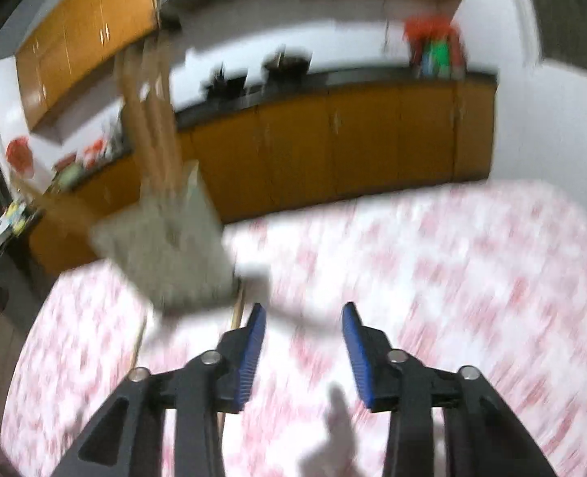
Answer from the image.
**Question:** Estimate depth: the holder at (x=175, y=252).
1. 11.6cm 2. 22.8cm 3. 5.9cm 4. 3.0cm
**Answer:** 2. 22.8cm

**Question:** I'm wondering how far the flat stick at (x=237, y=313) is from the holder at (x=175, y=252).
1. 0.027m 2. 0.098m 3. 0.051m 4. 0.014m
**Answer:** 2. 0.098m

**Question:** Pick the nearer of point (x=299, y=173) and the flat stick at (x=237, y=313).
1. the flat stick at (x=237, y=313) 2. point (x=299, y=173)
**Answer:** 1. the flat stick at (x=237, y=313)

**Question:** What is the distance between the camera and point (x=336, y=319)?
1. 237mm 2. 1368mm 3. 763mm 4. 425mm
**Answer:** 1. 237mm

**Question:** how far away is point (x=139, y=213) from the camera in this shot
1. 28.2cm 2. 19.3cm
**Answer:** 2. 19.3cm

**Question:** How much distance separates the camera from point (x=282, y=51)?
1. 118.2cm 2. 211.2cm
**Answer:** 1. 118.2cm

